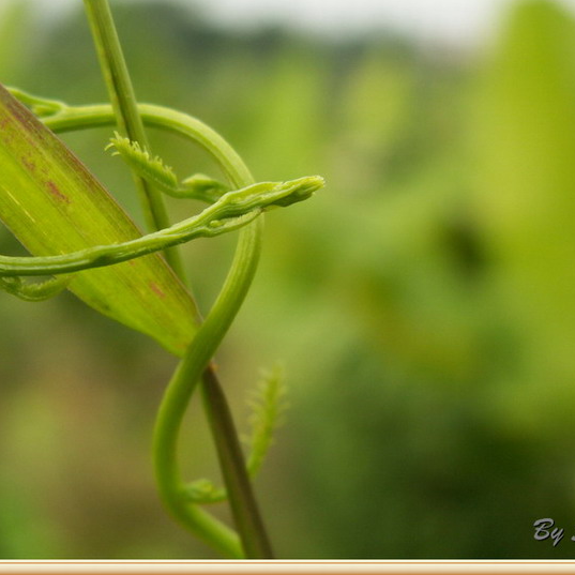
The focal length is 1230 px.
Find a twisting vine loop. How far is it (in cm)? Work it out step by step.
Location: (205, 224)
Opposite edges: (105, 105), (240, 555)
Size in pixels = √((240 - 105)² + (555 - 105)²) = 470 px
Physical size ≈ 6.3 cm
Distance = focal length · physical size / size in pixels = 1230 · 6.3 / 470 = 16.5 cm
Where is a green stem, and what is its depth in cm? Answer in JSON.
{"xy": [218, 309], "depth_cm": 16.6}
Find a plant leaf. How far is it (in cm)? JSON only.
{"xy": [3, 147], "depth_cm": 16.1}
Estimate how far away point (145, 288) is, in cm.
16.9
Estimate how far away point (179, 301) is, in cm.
16.9
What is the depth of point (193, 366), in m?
0.169
